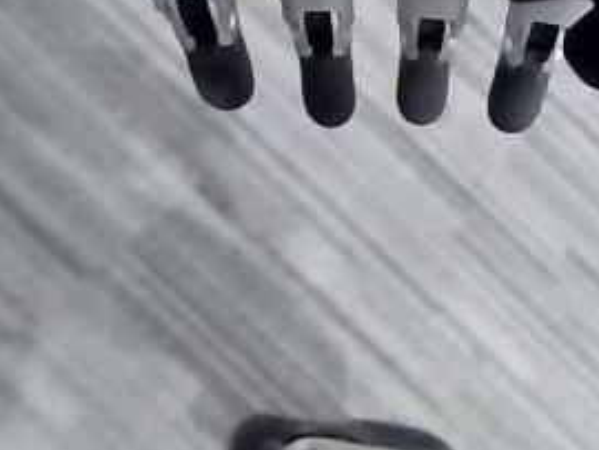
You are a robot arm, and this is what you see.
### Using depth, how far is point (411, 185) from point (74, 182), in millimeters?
295 mm.

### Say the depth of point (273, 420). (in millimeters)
574 mm.

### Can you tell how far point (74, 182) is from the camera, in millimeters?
618 mm.

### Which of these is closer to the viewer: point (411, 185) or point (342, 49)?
Point (342, 49).

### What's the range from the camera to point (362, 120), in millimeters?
636 mm.

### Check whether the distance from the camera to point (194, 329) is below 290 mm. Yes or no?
No.

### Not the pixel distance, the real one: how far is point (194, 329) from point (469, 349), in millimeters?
240 mm.

